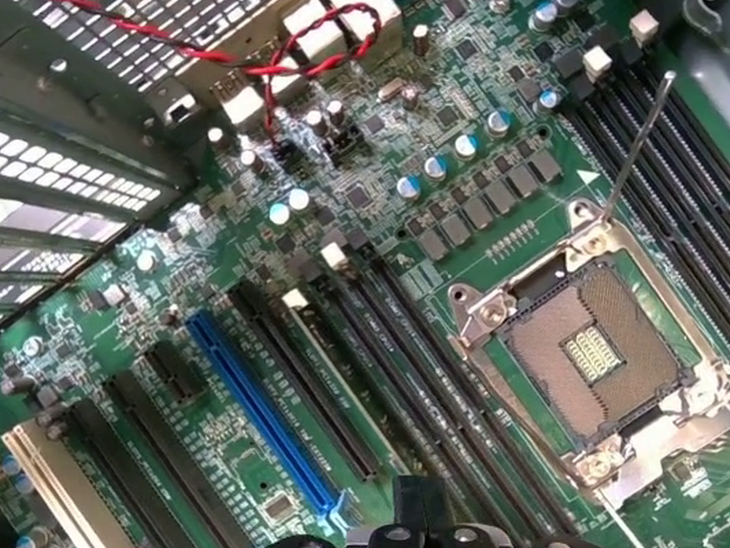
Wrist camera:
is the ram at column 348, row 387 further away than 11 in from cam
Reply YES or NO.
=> NO
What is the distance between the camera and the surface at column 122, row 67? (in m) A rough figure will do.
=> Somewhere near 0.16 m.
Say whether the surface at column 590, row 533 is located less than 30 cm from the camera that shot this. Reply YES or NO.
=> YES
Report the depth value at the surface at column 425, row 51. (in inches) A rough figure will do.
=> The surface at column 425, row 51 sits about 8 in away.
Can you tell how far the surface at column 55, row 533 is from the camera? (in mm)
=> Estimated at 215 mm.
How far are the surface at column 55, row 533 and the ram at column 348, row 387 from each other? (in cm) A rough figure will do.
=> Estimated: 14 cm.
